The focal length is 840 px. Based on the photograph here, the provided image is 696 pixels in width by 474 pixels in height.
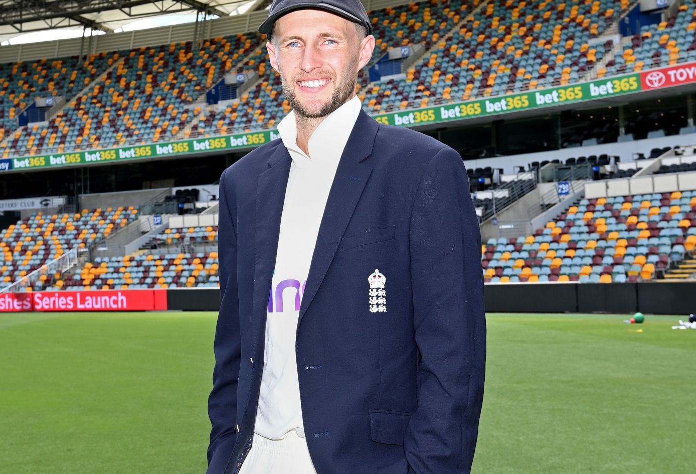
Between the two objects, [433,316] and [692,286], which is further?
[692,286]

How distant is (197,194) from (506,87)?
49.5 feet

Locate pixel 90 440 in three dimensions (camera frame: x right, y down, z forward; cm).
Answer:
(-231, 183, 749)

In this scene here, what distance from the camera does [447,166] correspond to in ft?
6.83

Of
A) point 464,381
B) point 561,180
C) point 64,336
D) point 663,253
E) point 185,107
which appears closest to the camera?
point 464,381

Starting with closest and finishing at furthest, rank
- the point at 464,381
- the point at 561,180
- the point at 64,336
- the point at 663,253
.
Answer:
the point at 464,381 → the point at 64,336 → the point at 663,253 → the point at 561,180

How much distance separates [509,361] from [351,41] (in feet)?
35.3

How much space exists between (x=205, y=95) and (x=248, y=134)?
6.39 m

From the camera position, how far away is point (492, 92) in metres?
32.5

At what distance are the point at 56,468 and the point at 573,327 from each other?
13770mm

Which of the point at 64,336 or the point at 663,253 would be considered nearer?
the point at 64,336

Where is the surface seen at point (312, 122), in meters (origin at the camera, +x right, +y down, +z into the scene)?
(-0.10, -0.31, 2.26)

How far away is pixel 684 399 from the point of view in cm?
896

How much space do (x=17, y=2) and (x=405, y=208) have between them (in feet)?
136

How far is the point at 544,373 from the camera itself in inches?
441

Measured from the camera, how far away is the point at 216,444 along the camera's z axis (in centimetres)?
230

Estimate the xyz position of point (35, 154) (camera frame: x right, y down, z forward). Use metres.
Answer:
(-14.89, -3.92, 39.58)

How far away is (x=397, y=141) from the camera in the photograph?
219 centimetres

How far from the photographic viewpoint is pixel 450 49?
36.4 metres

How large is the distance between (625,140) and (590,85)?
3.43 metres

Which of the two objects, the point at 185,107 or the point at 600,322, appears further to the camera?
the point at 185,107

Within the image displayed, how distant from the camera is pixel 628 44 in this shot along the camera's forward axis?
31247 millimetres

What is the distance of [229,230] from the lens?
2434 mm
